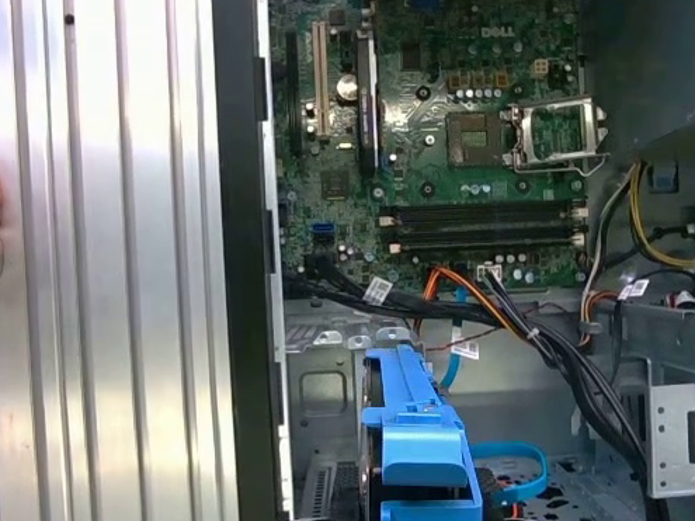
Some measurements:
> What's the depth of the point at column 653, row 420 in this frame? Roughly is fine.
About 28 centimeters
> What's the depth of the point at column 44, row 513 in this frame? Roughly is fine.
About 45 centimeters
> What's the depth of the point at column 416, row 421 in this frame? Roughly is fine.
About 13 centimeters
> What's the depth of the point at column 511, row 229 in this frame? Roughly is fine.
About 42 centimeters
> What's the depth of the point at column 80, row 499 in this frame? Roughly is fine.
About 45 centimeters
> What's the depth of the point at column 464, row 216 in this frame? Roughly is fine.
About 43 centimeters
